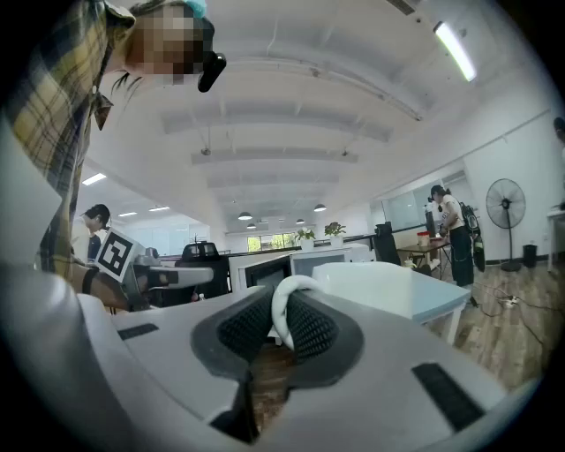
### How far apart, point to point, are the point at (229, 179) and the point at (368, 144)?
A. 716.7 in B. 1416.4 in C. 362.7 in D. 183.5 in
D

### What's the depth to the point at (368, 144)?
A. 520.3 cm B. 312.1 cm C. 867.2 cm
B

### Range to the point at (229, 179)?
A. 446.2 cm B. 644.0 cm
A

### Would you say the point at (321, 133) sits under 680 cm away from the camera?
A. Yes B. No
A

